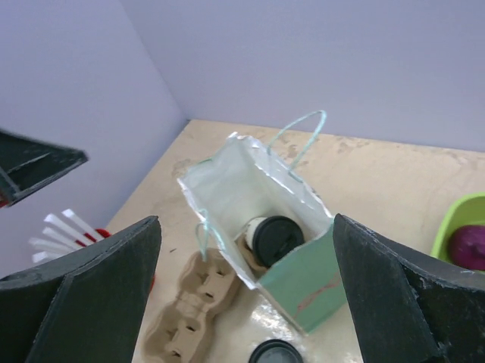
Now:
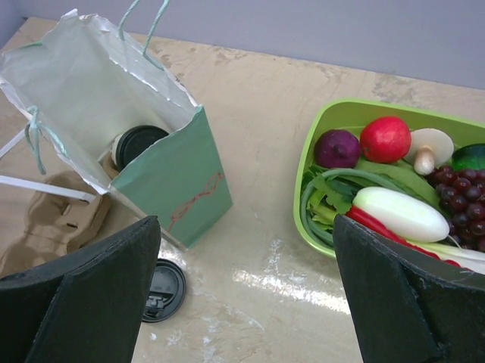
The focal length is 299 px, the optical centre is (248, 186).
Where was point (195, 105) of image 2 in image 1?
[328, 215]
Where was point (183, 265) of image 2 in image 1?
[302, 351]
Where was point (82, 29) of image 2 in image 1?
[238, 144]
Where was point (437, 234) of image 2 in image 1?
out of view
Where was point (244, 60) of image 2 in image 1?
[366, 148]
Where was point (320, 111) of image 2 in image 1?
[454, 203]
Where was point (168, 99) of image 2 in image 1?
[302, 202]
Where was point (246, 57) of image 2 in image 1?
[368, 145]
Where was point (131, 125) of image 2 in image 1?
[264, 212]
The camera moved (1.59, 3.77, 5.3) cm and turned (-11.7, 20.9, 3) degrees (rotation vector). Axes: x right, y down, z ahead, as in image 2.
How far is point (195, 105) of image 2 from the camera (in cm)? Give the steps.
Same point in image 1: (328, 215)
Lens distortion: small
Without the rotation = (328, 215) rotated by (11.7, -20.9, -3) degrees = (216, 152)
Shift in y = 152 - 105 = 47 px
Pixels from centre = 152 - 186 = -34 px
Depth = (focal length * move down - pixels from centre * move ahead) / shift = (299 * 3.77 - (-34) * 5.3) / 47 = (1127.23 - (-180.2)) / 47 = 1307.43 / 47 = 27.8 cm
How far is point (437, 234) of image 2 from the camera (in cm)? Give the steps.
Same point in image 1: out of view, so can't triangulate
Depth: about 40.3 cm
